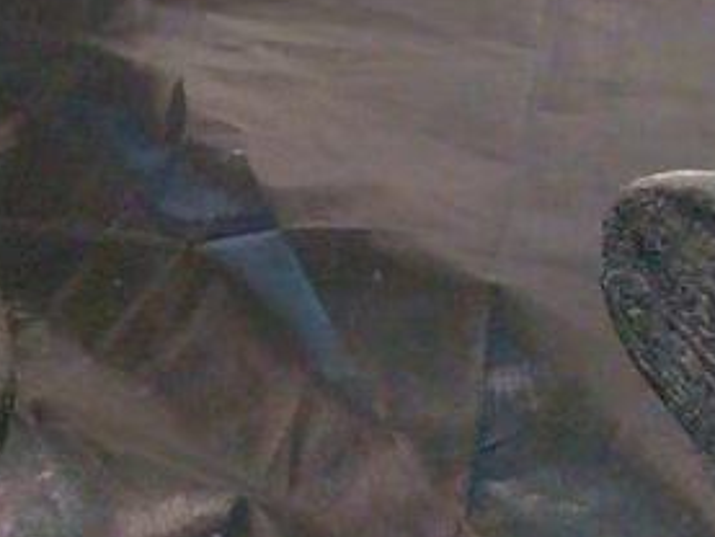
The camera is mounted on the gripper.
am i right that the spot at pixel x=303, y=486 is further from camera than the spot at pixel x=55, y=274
nope
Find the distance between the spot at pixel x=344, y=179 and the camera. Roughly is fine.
about 333 mm
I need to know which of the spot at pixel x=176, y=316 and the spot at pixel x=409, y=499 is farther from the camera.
the spot at pixel x=176, y=316
